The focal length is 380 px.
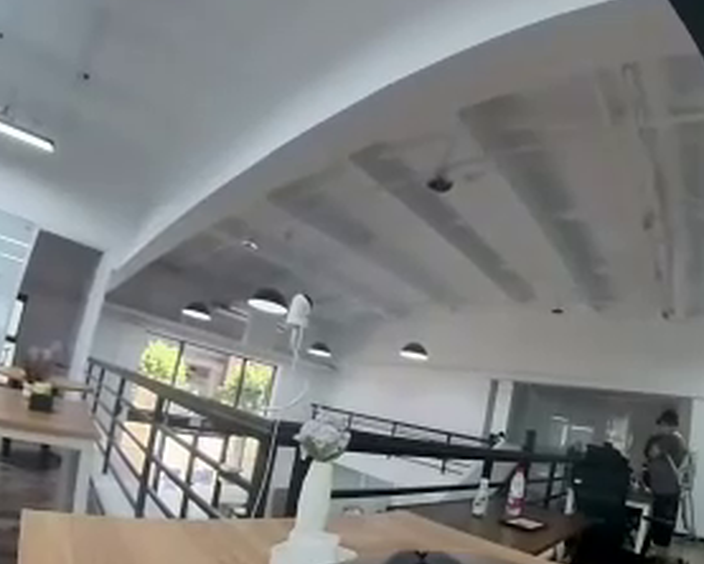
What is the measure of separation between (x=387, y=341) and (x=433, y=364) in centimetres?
99.7

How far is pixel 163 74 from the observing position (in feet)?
11.608

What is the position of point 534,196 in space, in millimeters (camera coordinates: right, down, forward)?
(1821, -932, 3675)

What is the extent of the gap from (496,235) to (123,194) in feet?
15.677

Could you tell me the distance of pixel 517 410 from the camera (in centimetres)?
526.5

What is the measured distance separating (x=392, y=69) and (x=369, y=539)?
1537 millimetres

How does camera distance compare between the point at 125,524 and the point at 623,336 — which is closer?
the point at 125,524

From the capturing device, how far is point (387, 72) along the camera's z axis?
53.89 inches

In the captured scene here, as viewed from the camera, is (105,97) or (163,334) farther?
(163,334)

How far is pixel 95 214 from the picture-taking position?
4591 millimetres

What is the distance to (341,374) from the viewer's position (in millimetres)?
6921

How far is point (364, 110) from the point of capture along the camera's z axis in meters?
1.429

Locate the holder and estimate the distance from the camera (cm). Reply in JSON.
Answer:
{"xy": [308, 537], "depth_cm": 60.0}

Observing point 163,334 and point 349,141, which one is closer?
point 349,141

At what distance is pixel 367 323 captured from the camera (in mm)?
7180

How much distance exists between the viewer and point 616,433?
4.357 metres

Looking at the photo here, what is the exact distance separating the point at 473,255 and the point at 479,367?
75.90 inches

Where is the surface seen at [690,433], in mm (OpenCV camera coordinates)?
(4603, 1895, 3715)
